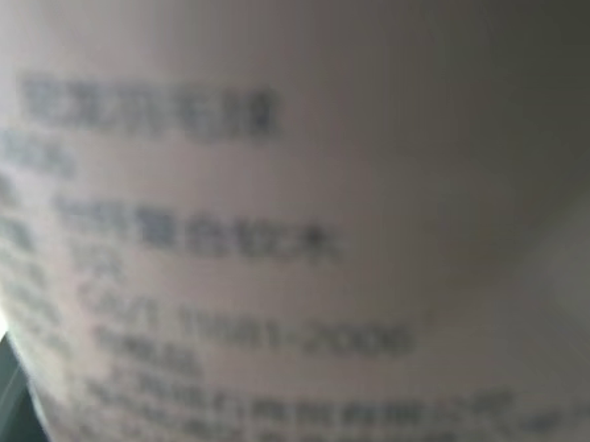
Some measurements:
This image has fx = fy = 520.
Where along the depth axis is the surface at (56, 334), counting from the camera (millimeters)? 65 millimeters
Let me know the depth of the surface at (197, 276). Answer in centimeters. 5.5 centimeters
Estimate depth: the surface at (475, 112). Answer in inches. 1.8 inches
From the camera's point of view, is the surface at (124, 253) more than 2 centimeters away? yes
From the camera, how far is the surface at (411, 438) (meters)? 0.063 meters
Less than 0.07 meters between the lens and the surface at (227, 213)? yes
